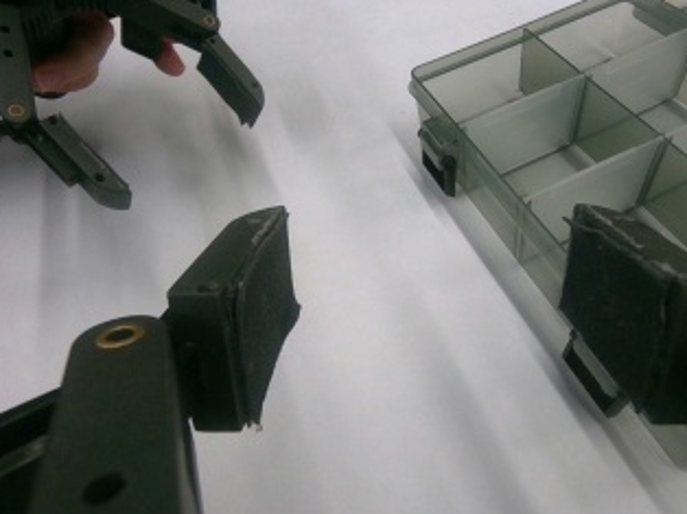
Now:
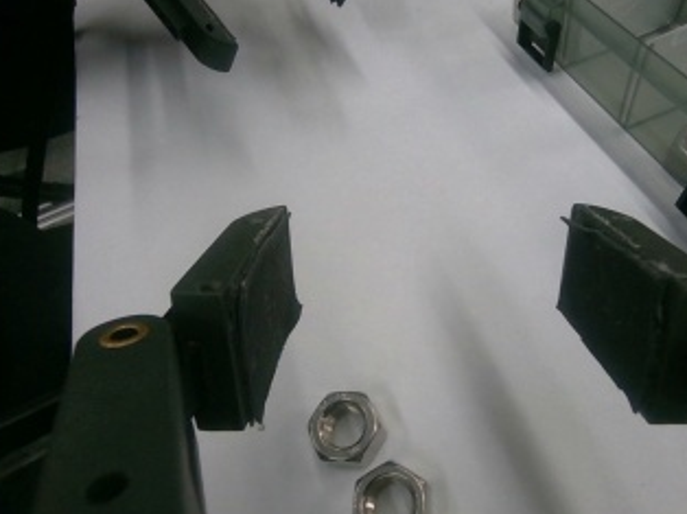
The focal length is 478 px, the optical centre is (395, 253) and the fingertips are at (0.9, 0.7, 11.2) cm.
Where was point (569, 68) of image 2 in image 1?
[471, 192]
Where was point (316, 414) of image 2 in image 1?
out of view
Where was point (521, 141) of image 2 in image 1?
[422, 273]
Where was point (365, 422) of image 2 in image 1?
out of view
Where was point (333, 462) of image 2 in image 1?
out of view
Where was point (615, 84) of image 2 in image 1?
[506, 224]
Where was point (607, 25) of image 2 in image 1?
[491, 175]
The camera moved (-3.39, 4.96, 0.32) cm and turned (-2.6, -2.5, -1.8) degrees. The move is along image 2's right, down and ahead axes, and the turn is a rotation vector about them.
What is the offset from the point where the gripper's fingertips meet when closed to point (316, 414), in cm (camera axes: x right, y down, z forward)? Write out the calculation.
Same point in image 1: out of view, so can't triangulate
Depth ≈ 14.8 cm
Right of the camera = (x − centre x) × depth / focal length = (316 − 395) × 14.8 / 478 = -2.4 cm
Down from the camera = (y − centre y) × depth / focal length = (414 − 253) × 14.8 / 478 = 5.0 cm
From the fingertips = (right, down, depth) − fingertips = (-2.4, 5.0, 14.8) − (0.9, 0.7, 11.2) = (-3.3, 4.3, 3.6) cm
Would the fingertips close on that exact spot? no
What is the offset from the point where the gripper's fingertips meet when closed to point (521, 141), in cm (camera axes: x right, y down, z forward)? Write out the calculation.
Same point in image 1: (422, 273)
Lens distortion: small
Corrected for the turn = (422, 273) rotated by (2.6, 2.5, 1.8) degrees = (443, 252)
Shift in y = 252 − 141 = 111 px
Pixels from centre = 252 − 253 = -1 px
Depth = (focal length × move down − pixels from centre × move ahead) / shift = (478 × 4.96 − (-1) × 0.32) / 111 = (2370.88 − (-0.32)) / 111 = 2371.2 / 111 = 21.4 cm
Right of the camera = (x − centre x) × depth / focal length = (521 − 395) × 21.4 / 478 = 5.6 cm
Down from the camera = (y − centre y) × depth / focal length = (141 − 253) × 21.4 / 478 = -5.0 cm
From the fingertips = (right, down, depth) − fingertips = (5.6, -5.0, 21.4) − (0.9, 0.7, 11.2) = (4.7, -5.7, 10.2) cm
Would the fingertips close on that exact spot? no
